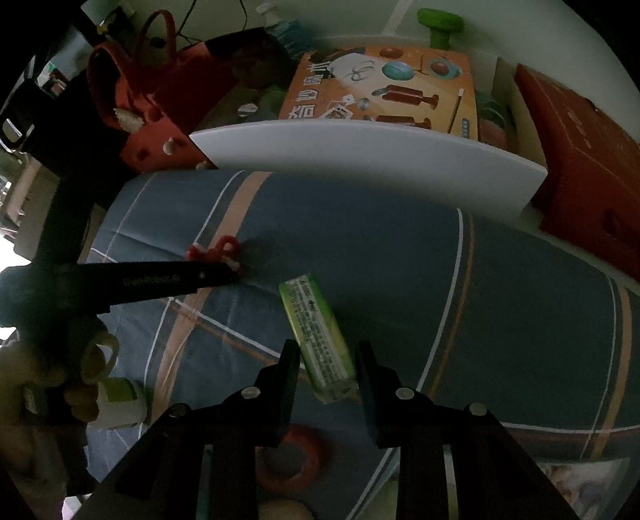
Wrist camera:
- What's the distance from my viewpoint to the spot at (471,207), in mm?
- 208 mm.
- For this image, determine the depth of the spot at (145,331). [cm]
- Maybe 21.1 cm.
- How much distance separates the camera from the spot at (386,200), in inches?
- Its depth is about 7.7 in.
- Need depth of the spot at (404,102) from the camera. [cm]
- About 20.0 cm.
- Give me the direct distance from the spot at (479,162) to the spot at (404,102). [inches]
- It's about 4.2 in.
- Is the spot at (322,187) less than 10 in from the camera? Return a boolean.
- true
